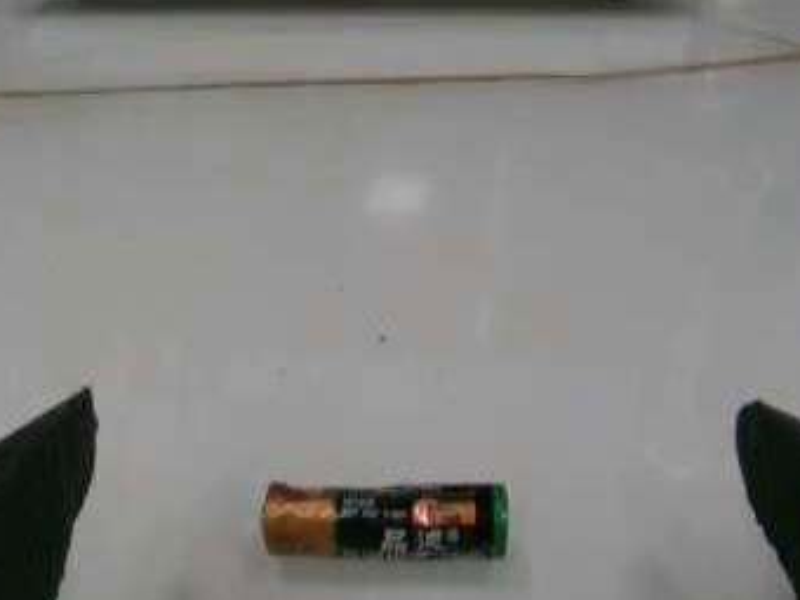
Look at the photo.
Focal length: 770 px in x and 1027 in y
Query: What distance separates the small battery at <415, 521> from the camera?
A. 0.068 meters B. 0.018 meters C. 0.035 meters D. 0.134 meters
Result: D.
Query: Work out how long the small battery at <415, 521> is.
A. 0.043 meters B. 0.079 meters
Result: A.
